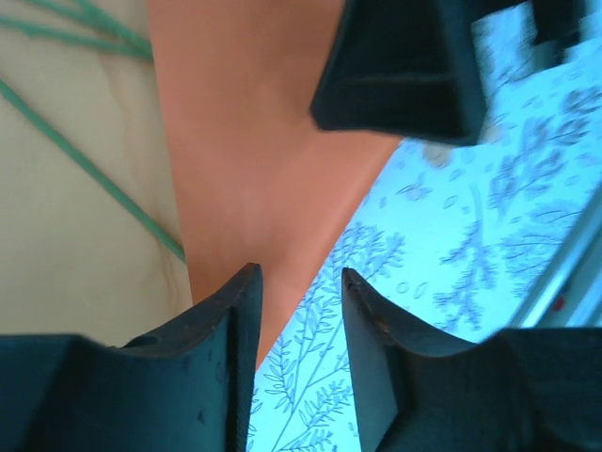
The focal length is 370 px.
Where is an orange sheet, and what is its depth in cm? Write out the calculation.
Location: (270, 187)
Edge pixels: (175, 186), (391, 152)
Size in pixels = √((391 − 175)² + (186 − 152)²) = 219 px
Physical size ≈ 12.5 cm
Distance from the camera = focal length × physical size ÷ size in pixels = 370 × 12.5 ÷ 219 = 21.1 cm
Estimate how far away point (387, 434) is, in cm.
6.3
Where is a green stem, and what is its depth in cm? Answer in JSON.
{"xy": [42, 127], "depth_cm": 19.3}
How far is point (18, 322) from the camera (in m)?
0.190
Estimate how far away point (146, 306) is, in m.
0.198
